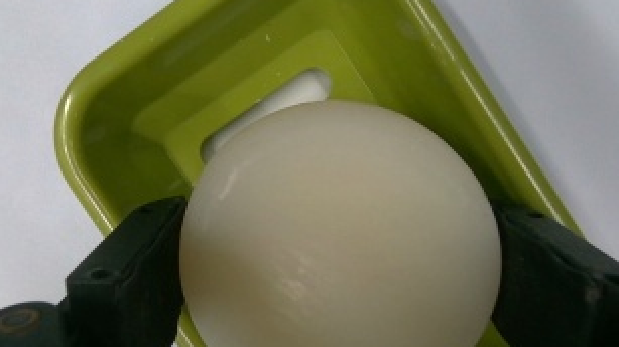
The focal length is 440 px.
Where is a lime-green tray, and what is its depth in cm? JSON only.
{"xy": [295, 11], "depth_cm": 11.5}
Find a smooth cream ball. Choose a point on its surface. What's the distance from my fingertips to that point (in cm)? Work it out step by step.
Where the fingertips would meet: pixel (324, 216), depth ≈ 11.2 cm
Smooth cream ball: pixel (341, 247), depth ≈ 7.3 cm
Ahead = object depth − fingertip depth = 7.3 − 11.2 = -3.9 cm
Right of the fingertips ≈ 0.0 cm
Down from the fingertips ≈ 0.3 cm
Distance = √(ahead² + right² + down²) = √((-3.9)² + 0.0² + 0.3²) = 3.9 cm
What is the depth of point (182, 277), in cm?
8.1
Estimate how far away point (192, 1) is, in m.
0.10
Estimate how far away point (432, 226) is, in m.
0.07
